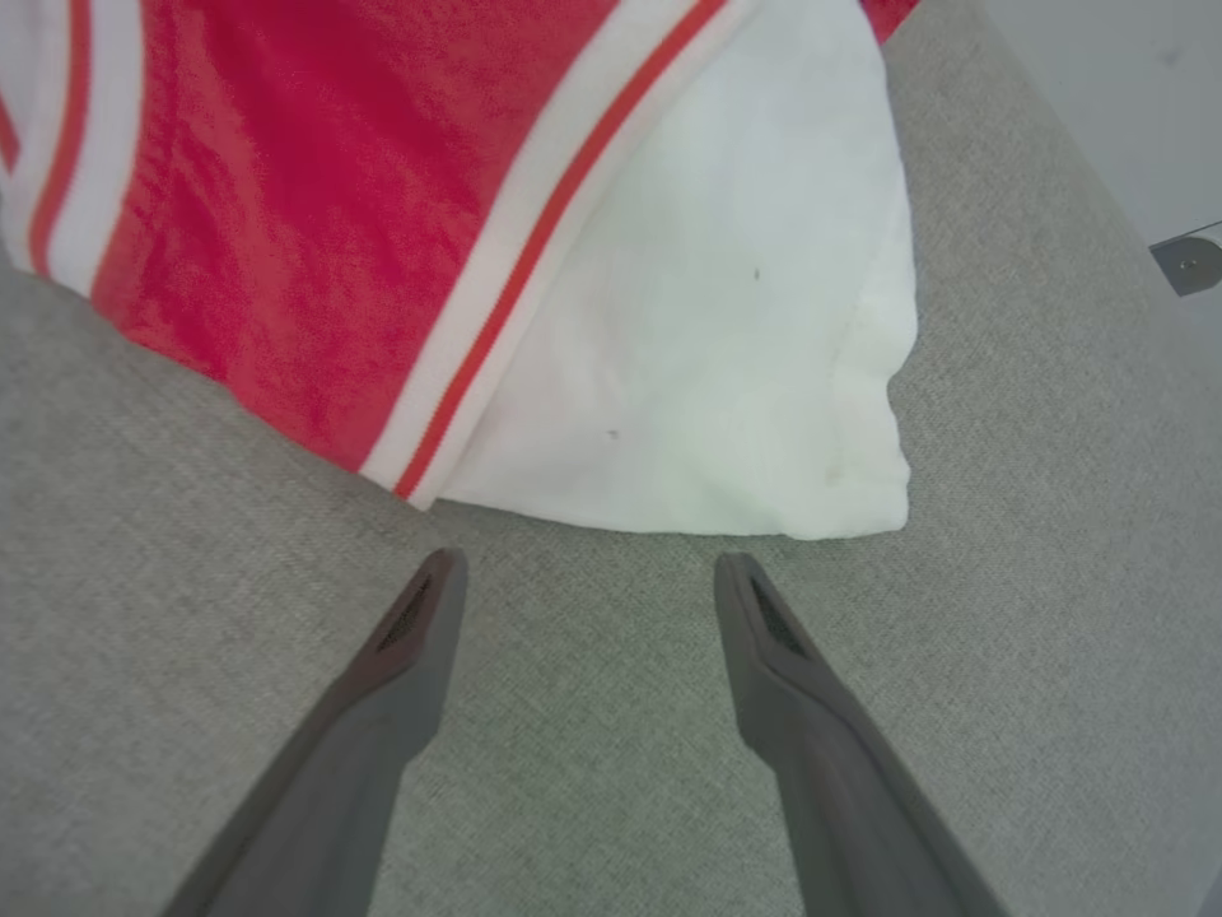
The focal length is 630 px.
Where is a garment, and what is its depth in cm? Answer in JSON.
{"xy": [424, 212], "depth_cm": 12.6}
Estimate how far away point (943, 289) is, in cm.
19.2
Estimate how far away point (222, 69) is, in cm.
12.0
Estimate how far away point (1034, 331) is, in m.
0.205
